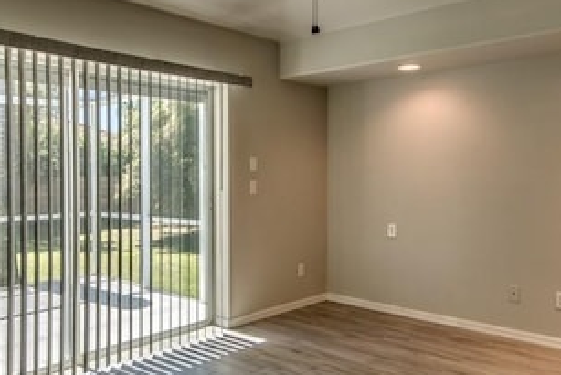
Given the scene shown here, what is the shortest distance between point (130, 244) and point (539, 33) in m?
3.14

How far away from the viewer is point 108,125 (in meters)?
3.57

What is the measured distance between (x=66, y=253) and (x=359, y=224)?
9.78 feet

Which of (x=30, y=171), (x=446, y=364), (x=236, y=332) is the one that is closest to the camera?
(x=30, y=171)

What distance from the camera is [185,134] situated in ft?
13.8

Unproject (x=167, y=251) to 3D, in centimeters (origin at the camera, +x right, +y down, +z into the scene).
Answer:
(-90, 51, 406)

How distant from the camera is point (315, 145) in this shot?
5.44m

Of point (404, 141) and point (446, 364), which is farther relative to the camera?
point (404, 141)

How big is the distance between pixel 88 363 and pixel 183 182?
1.53 m

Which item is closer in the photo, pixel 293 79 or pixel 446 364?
pixel 446 364

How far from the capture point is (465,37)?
393 cm

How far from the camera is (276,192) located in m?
5.01

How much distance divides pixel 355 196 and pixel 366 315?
3.89ft

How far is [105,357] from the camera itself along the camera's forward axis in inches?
142

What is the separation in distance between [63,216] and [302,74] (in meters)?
2.57

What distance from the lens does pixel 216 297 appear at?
456 centimetres

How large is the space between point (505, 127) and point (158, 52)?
2.87 m

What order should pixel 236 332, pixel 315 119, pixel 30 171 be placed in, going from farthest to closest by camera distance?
pixel 315 119 → pixel 236 332 → pixel 30 171

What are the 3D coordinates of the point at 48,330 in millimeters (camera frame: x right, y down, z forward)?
(-1483, 910, 3231)

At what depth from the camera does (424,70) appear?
4.78 m

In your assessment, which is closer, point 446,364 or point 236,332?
point 446,364

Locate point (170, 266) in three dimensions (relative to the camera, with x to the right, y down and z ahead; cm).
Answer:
(-88, 63, 410)

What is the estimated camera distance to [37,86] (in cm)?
319
